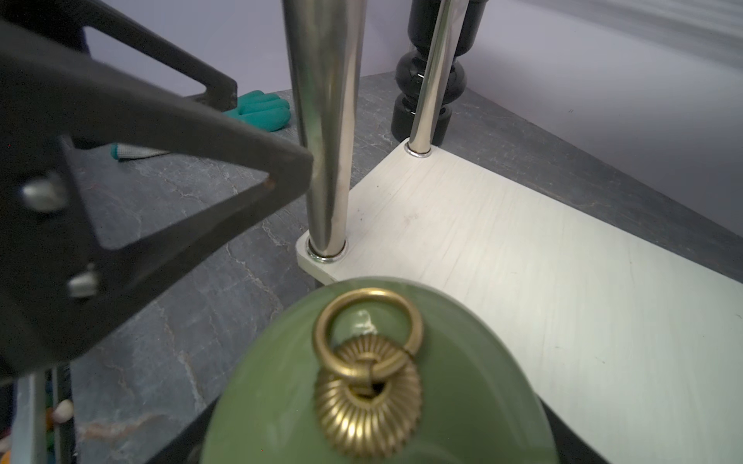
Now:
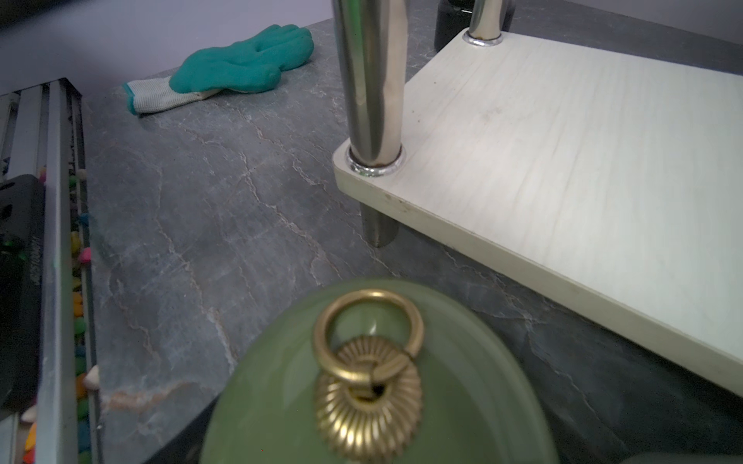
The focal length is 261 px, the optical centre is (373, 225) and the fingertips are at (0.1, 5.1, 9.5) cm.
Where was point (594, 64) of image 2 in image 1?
[486, 187]
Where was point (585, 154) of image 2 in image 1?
[462, 258]
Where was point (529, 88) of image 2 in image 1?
[440, 200]
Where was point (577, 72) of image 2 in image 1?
[473, 191]
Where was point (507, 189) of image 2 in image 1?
[411, 279]
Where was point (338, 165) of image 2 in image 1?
[300, 253]
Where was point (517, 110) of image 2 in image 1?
[428, 218]
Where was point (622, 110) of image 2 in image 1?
[493, 227]
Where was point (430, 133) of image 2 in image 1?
[368, 231]
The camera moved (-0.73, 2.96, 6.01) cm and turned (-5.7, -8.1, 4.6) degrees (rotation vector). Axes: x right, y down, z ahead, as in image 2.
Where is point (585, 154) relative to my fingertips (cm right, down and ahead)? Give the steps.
In image 1: (462, 258)
Lens distortion: small
Corrected for the turn = (462, 258) rotated by (5.7, 8.1, -4.6) degrees = (506, 224)
Shift in x = 506 - 585 = -79 px
Pixels from centre = 506 - 373 = 133 px
Depth = (focal length * move right - pixels from centre * move ahead) / shift = (261 * (-0.73) - 133 * 6.01) / (-79) = (-190.53 - 799.33) / (-79) = -989.86 / (-79) = 12.5 cm
Right of the camera ~ 10.2 cm
Down from the camera ~ -3.2 cm
From the fingertips = (right, down, depth) - fingertips = (10.2, -3.2, 12.5) - (0.1, 5.1, 9.5) = (10.1, -8.3, 3.0) cm
Between the fingers? no
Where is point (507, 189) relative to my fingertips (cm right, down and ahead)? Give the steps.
In image 1: (411, 279)
Lens distortion: small, but non-square pixels can throw off triangulation
Depth by eye ~ 11.6 cm
Right of the camera = (x - centre x) * depth / focal length = (507 - 373) * 11.6 / 261 = 6.0 cm
Down from the camera = (y - centre y) * depth / focal length = (189 - 225) * 11.6 / 261 = -1.6 cm
From the fingertips = (right, down, depth) - fingertips = (6.0, -1.6, 11.6) - (0.1, 5.1, 9.5) = (5.9, -6.7, 2.1) cm
Between the fingers? no
